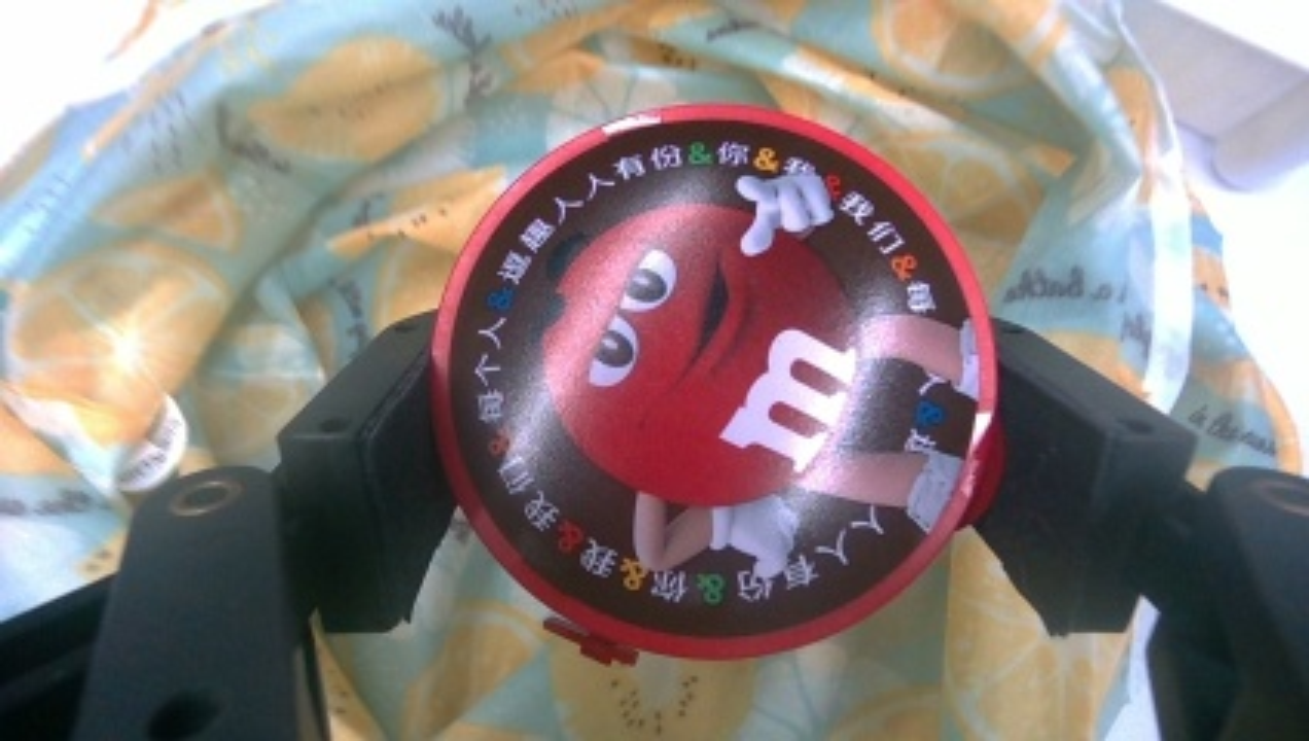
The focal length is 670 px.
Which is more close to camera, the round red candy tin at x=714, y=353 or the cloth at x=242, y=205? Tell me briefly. The nearer one is the round red candy tin.
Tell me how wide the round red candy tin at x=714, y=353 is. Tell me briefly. It's about 7.0 cm across.
